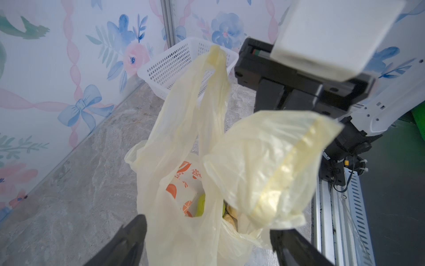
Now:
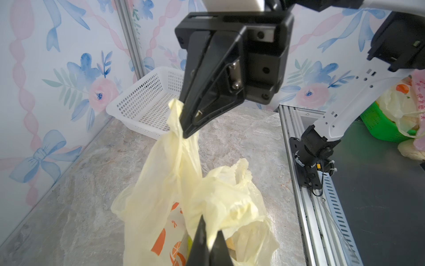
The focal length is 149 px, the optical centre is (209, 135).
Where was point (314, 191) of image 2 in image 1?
[336, 186]
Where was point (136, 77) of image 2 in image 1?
[167, 46]
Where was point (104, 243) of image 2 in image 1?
[126, 189]
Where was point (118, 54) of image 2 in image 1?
[152, 19]
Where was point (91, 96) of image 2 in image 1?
[125, 59]
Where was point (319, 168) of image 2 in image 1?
[346, 165]
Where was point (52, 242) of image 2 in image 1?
[86, 178]
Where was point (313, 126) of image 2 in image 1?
[349, 117]
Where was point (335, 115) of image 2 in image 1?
[382, 106]
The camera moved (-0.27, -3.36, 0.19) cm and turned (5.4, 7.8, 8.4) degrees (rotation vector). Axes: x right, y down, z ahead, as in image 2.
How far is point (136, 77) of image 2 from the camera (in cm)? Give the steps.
In image 1: (167, 46)
Lens distortion: small, but non-square pixels can throw off triangulation
Depth by eye: about 75.5 cm
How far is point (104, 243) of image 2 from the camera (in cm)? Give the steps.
In image 1: (126, 189)
Lens distortion: small, but non-square pixels can throw off triangulation
Depth by eye: about 35.6 cm
